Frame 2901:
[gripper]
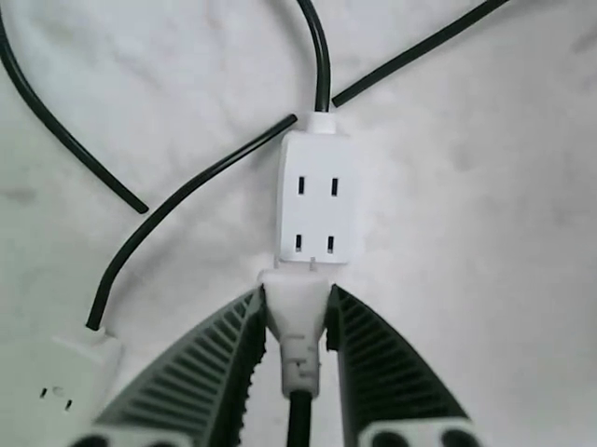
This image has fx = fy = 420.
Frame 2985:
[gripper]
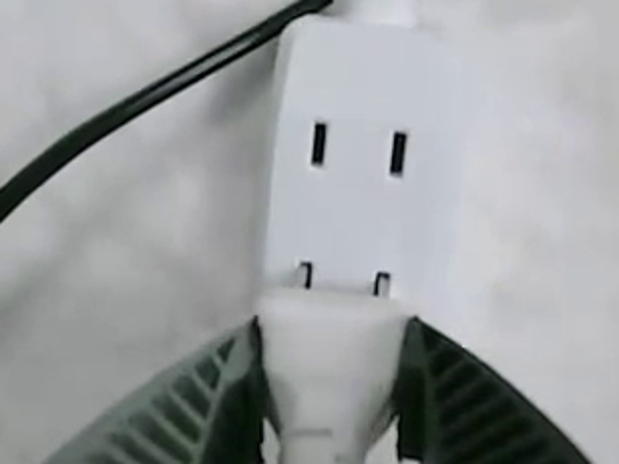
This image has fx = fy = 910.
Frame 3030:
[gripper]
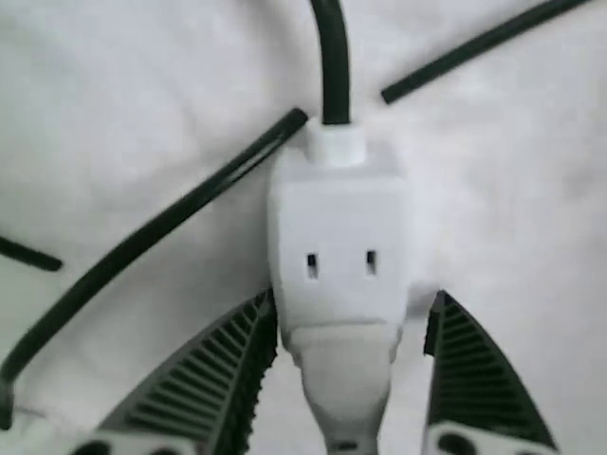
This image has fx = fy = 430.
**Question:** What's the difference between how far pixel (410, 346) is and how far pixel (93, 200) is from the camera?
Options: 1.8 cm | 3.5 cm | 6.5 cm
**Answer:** 3.5 cm

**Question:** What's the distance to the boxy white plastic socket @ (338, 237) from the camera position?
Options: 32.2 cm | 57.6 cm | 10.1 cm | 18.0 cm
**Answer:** 10.1 cm

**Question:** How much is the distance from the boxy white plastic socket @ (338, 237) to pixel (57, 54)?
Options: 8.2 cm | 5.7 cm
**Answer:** 8.2 cm

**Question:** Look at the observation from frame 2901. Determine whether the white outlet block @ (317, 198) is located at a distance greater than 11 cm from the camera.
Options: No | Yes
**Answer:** Yes

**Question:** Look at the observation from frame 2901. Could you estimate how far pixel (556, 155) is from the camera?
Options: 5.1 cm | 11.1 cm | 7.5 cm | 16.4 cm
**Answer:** 16.4 cm

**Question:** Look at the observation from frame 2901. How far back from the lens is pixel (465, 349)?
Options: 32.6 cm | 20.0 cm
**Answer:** 20.0 cm

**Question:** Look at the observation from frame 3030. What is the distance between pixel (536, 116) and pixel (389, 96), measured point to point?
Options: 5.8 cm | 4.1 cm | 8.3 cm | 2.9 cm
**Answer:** 4.1 cm

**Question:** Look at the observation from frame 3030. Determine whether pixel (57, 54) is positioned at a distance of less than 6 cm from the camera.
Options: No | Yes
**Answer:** No

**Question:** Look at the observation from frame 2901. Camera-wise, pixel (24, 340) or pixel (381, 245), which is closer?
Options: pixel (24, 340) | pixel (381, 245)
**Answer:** pixel (381, 245)

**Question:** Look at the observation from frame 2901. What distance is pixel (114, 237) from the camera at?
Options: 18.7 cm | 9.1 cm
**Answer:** 18.7 cm

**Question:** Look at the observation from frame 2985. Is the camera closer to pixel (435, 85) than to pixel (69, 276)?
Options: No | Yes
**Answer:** Yes

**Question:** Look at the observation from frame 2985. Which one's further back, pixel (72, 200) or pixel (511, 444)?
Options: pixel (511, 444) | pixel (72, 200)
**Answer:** pixel (72, 200)

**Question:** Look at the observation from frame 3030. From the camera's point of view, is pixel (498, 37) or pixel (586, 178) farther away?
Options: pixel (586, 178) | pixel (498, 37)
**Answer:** pixel (586, 178)

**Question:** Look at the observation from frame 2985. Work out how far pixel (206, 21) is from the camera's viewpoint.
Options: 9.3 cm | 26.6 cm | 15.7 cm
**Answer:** 15.7 cm

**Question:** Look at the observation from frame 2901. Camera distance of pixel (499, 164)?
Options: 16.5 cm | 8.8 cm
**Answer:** 16.5 cm

